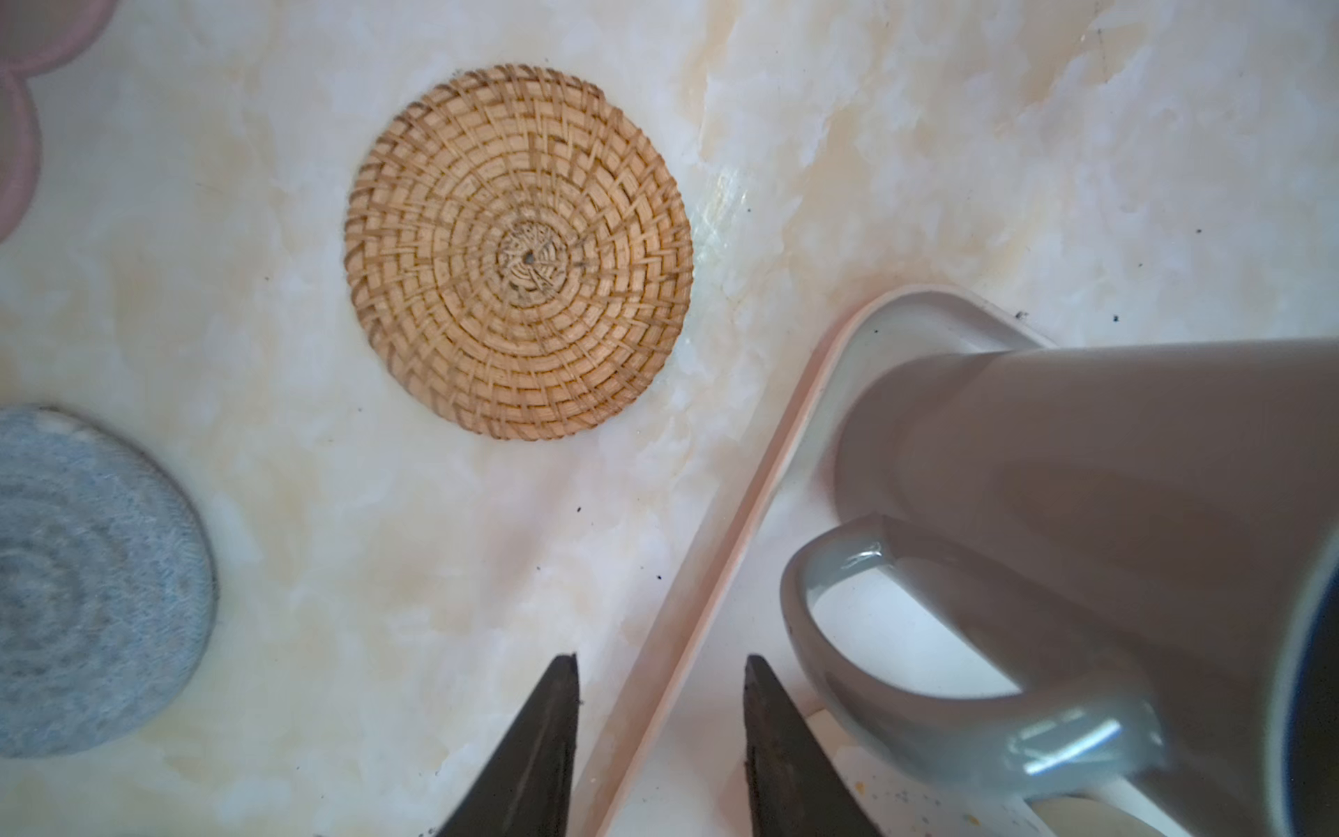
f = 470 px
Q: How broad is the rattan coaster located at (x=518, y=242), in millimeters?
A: about 106 mm
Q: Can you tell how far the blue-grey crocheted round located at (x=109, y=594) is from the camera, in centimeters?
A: about 15 cm
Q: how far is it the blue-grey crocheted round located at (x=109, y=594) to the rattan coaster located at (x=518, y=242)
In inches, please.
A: about 6 in
